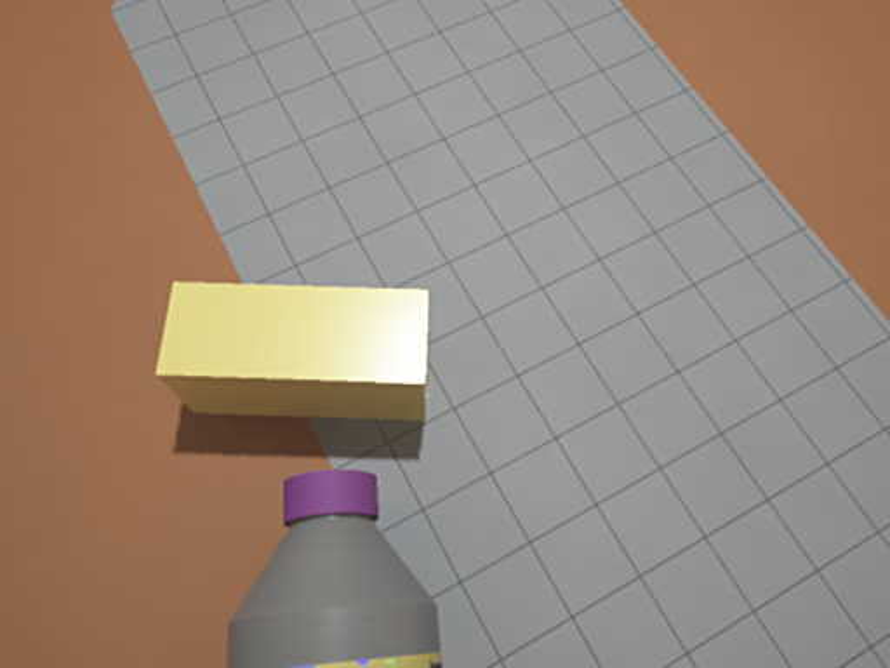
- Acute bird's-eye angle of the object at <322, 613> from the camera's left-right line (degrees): 85
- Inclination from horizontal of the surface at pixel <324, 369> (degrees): 1
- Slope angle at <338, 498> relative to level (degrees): 15
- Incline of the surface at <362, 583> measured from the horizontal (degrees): 41
